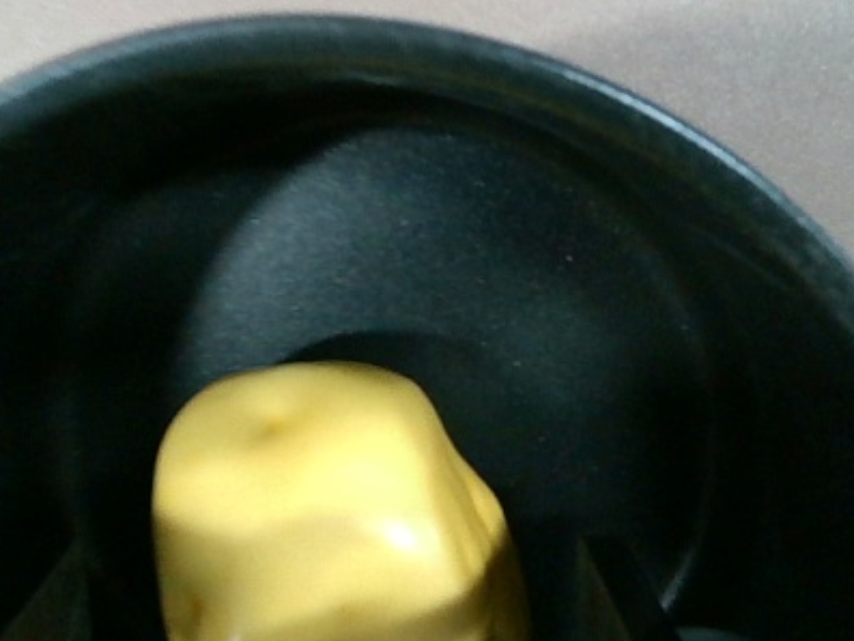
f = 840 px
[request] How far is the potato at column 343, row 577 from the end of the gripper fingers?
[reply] 0.025 meters
